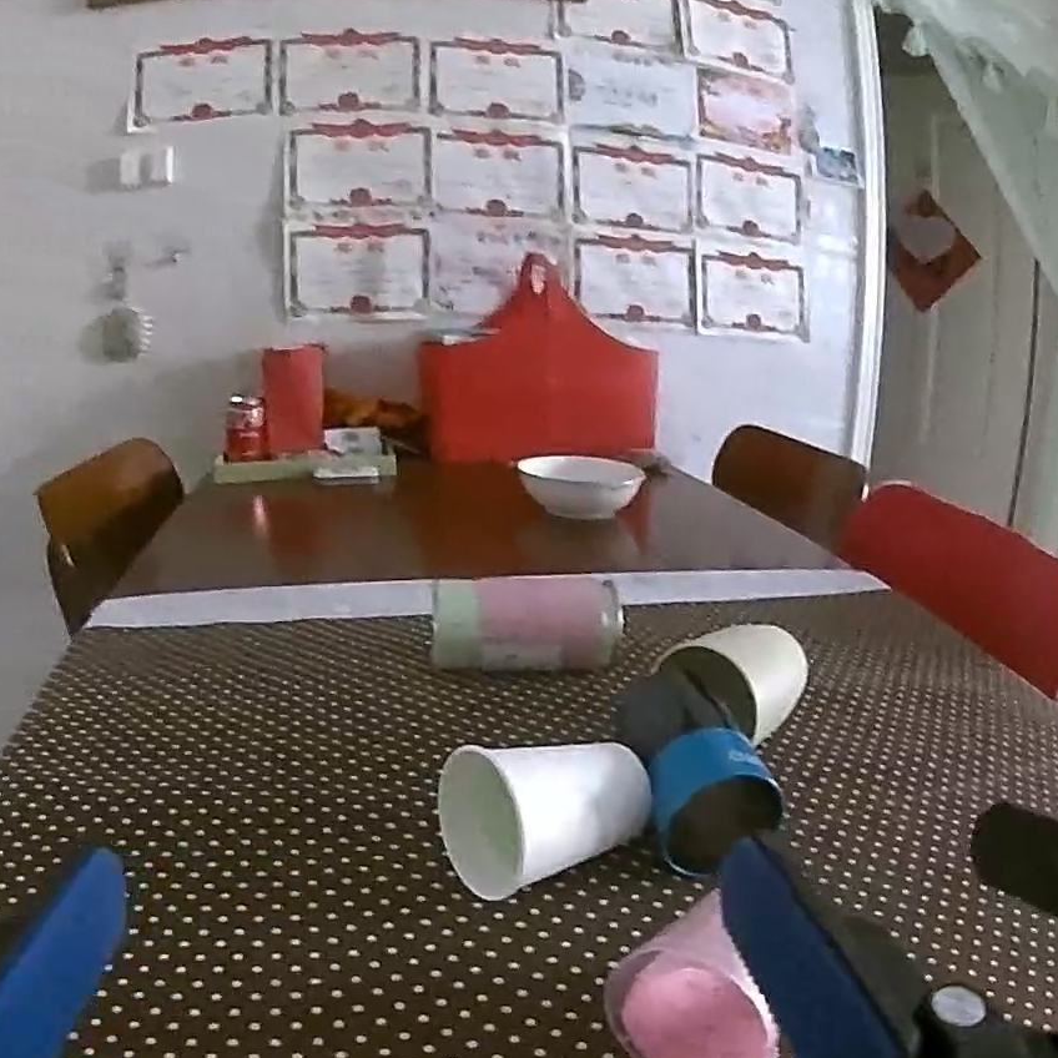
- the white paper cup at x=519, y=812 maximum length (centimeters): 10.4
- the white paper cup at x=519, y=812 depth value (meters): 0.323
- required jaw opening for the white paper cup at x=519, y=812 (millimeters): 60
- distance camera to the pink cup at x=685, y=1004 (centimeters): 25.2
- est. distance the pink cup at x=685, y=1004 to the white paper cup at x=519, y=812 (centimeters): 11.0
